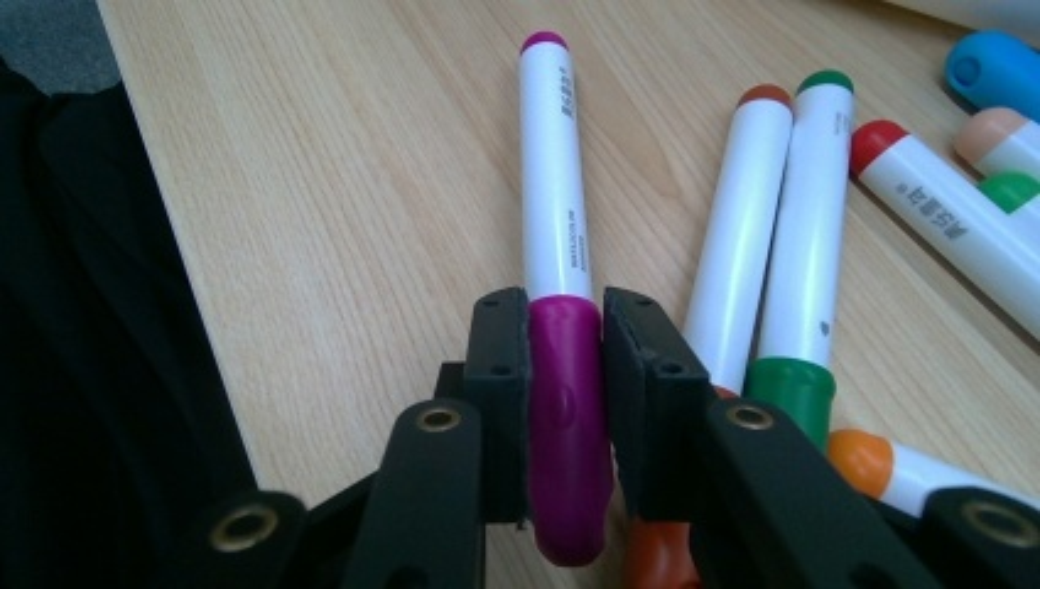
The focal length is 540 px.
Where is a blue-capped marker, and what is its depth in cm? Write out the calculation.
Location: (992, 62)
Endpoints: (988, 106), (1005, 35)
Size in pixels = sqrt((1005 - 988)**2 + (106 - 35)**2) = 73 px
True size ~ 1.9 cm
Depth = focal length * true size / size in pixels = 540 * 1.9 / 73 = 14.1 cm
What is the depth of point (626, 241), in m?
0.139
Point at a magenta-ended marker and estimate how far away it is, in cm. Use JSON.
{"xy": [567, 462], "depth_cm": 8.3}
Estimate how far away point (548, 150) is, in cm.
11.4
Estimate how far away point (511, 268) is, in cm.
13.5
